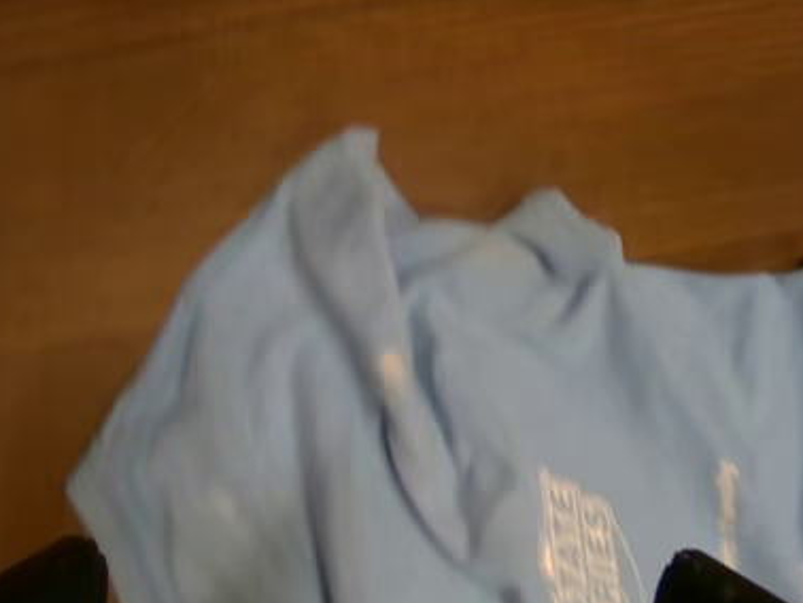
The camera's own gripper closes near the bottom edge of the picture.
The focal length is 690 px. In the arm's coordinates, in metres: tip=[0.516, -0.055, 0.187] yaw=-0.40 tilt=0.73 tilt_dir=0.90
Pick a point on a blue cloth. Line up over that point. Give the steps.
Blue cloth: pixel (453, 412)
Where the gripper would land: (269, 526)
Offset right in the picture: about 0.077 m
Offset up in the picture: about 0.049 m
Picture right, in the arm's axes = (cos(yaw), sin(yaw)) = (cos(-0.40), sin(-0.40)) = (0.921, -0.389)
Picture up, in the arm's axes = (-sin(yaw), cos(yaw)) = (0.389, 0.921)
Move = offset right * picture right + offset up * picture up = 0.077 * (0.921, -0.389) + 0.049 * (0.389, 0.921) = (0.090, 0.015) m
New position = tip + move = (0.516, -0.055) + (0.090, 0.015) = (0.606, -0.040) m
Length of the move = sqrt(0.090^2 + 0.015^2) = 0.091 m
Lined up before moving (within 0.02 m)? 0.091 >= 0.02, so no
